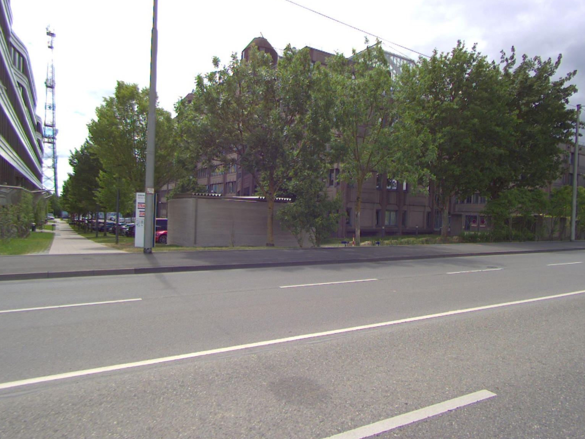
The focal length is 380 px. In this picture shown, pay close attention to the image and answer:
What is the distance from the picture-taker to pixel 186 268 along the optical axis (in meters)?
10.5

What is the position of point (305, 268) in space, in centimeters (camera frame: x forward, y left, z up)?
(1124, -36, -139)

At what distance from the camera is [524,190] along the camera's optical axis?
92.4 ft

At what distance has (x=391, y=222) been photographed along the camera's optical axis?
39873mm

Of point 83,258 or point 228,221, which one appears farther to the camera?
point 228,221

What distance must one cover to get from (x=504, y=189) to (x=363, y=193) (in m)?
12.9

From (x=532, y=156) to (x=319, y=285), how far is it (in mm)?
30047

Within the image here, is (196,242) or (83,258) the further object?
(196,242)

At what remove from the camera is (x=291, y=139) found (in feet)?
52.6

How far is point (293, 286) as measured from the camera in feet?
26.9

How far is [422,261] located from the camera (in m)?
13.9

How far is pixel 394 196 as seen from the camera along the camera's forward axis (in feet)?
130

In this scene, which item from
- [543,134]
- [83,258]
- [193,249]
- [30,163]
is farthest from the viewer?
[30,163]

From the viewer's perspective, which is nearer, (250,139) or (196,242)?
(250,139)

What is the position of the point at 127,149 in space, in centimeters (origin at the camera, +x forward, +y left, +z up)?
(1839, 830, 338)

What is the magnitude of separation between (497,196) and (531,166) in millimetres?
5197

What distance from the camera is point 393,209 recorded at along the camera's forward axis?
4005cm

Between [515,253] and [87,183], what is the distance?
30.1m

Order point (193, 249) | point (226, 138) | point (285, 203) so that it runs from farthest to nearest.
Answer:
1. point (285, 203)
2. point (226, 138)
3. point (193, 249)

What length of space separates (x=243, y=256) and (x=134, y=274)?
12.8 feet

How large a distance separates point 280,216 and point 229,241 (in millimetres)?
2726

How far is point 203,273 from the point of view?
31.9 feet

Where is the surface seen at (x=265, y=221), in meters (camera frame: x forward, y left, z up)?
(17.99, 1.30, -0.08)
